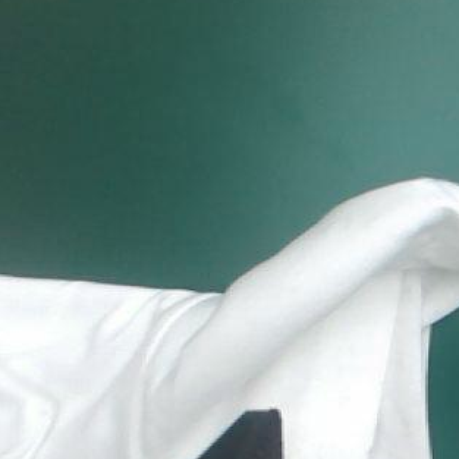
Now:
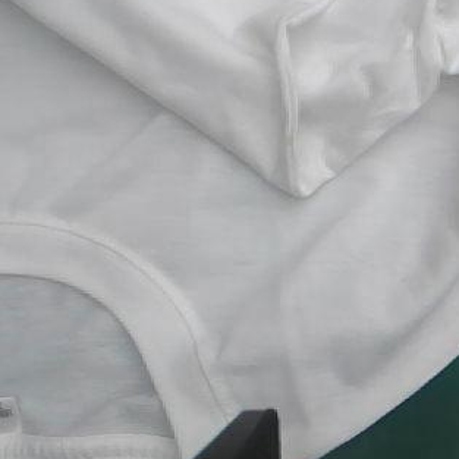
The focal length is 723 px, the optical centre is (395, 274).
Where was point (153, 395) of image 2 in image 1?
out of view
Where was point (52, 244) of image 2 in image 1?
out of view
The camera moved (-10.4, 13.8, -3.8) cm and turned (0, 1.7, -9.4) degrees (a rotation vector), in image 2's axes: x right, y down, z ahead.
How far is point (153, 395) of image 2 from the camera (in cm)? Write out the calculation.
In image 1: out of view, so can't triangulate
Depth ≈ 27.6 cm
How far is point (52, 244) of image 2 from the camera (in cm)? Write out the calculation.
In image 1: out of view, so can't triangulate
Depth ≈ 27.7 cm
